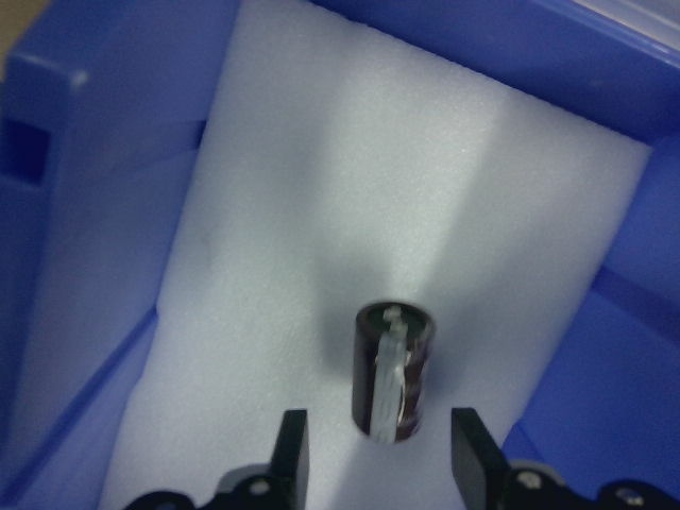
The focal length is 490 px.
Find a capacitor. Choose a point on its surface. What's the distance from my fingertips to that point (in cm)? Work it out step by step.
Where the fingertips would meet: pixel (379, 436), depth ≈ 16.0 cm
Capacitor: pixel (393, 339), depth ≈ 20.0 cm
Forward = object depth - fingertip depth = 20.0 - 16.0 = 4.0 cm
Right of the fingertips ≈ 0.8 cm
Down from the fingertips ≈ -2.4 cm
Total distance = sqrt(forward^2 + right^2 + down^2) = sqrt(4.0^2 + 0.8^2 + (-2.4)^2) = 4.7 cm
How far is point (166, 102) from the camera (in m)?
0.15
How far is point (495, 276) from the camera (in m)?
0.24
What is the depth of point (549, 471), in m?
0.11
